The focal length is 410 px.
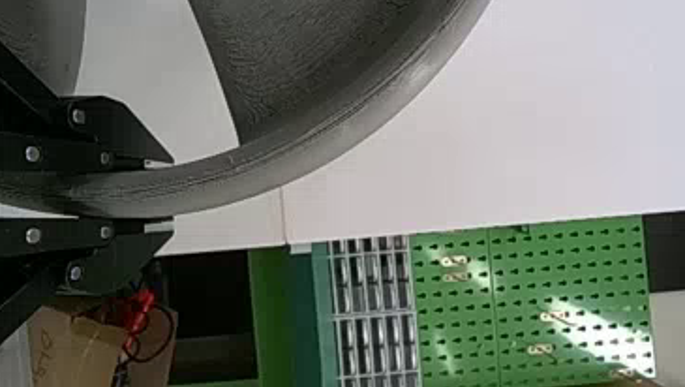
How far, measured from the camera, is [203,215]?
0.39 m

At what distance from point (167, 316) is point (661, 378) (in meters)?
1.53

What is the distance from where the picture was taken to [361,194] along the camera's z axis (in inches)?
15.59

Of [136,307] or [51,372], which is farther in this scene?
[136,307]

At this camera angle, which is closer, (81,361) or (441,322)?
(81,361)

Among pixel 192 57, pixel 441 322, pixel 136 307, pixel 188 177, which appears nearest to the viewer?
pixel 188 177

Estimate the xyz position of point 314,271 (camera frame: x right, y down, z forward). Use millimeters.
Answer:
(-28, 78, 404)

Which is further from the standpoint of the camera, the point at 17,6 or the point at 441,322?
the point at 441,322

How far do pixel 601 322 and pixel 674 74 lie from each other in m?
1.11

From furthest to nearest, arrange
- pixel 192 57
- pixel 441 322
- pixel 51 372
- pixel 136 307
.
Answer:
pixel 441 322, pixel 136 307, pixel 51 372, pixel 192 57

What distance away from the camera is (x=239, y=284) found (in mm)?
1331

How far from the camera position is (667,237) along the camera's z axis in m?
1.32

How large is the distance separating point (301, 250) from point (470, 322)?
3.361 feet

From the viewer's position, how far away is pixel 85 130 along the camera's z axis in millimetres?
111

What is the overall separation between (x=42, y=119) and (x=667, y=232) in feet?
5.49

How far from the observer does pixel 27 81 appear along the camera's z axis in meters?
0.10

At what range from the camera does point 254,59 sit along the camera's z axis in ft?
0.45

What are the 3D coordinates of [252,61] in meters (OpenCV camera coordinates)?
(-0.031, -0.045, 0.137)

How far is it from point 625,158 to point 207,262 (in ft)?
3.94

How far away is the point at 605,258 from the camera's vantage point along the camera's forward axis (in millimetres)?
1268

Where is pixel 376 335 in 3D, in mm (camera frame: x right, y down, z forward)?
(91, 386, 1102)

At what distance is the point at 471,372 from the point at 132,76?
1256 mm

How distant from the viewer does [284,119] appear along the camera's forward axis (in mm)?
135
